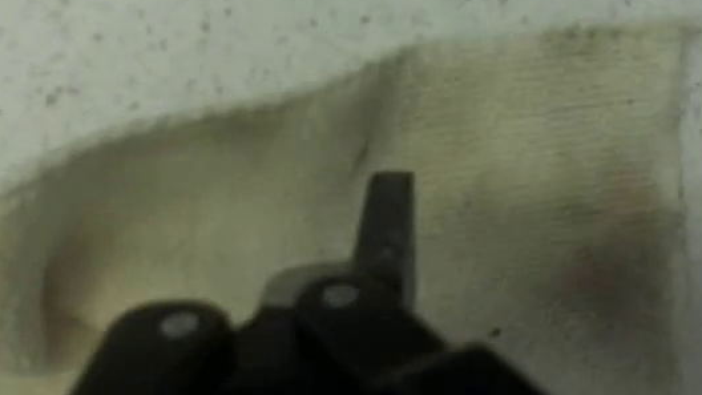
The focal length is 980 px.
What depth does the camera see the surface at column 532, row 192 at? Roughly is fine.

21 cm

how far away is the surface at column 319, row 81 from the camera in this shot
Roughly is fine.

20 cm

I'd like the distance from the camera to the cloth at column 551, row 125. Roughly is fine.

21 cm

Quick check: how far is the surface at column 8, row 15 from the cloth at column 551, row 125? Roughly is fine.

11 cm

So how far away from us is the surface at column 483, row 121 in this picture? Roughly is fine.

20 cm

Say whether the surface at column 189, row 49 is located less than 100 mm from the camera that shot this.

no

